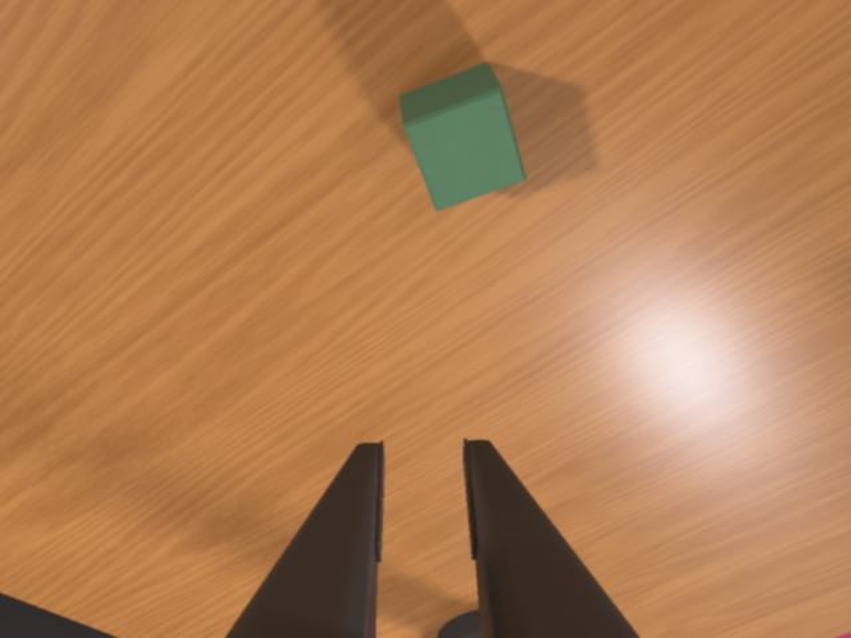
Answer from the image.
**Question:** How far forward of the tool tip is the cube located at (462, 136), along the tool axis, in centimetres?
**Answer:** Around 13.1 cm forward.

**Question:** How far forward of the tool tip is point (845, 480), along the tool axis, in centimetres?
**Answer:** Around 17.4 cm forward.

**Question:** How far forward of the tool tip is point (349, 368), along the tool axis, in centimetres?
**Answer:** Around 16.1 cm forward.

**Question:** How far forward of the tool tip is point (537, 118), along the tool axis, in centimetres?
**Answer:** Around 16.9 cm forward.

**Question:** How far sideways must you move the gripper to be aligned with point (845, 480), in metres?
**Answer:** It comes to 0.290 m right.

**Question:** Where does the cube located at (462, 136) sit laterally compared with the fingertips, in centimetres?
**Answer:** Just about 1.6 cm right.

